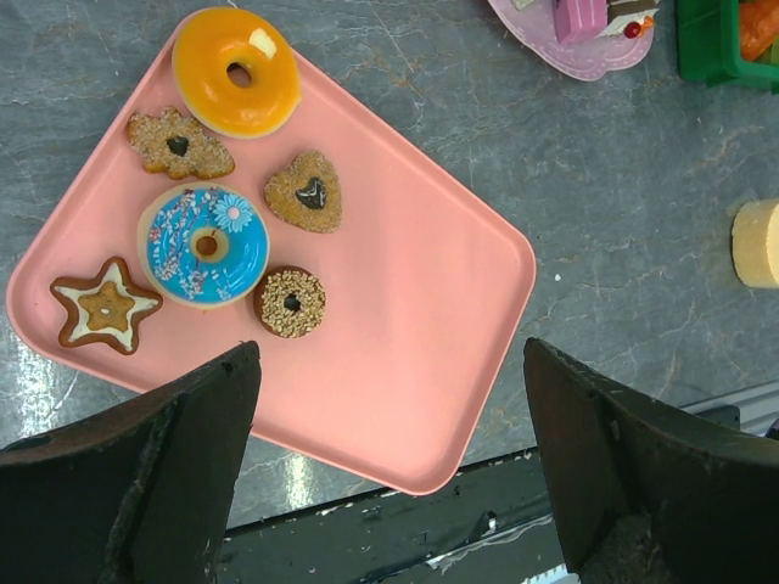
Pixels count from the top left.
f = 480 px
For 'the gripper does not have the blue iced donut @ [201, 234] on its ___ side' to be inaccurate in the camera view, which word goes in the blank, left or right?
Left

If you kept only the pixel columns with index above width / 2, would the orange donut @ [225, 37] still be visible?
No

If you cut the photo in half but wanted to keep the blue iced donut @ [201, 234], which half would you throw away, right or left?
Right

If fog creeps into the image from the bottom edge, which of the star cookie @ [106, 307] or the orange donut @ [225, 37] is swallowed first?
The star cookie

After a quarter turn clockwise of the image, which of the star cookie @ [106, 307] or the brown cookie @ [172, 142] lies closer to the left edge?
The star cookie

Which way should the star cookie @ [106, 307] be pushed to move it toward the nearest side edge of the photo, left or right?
Left

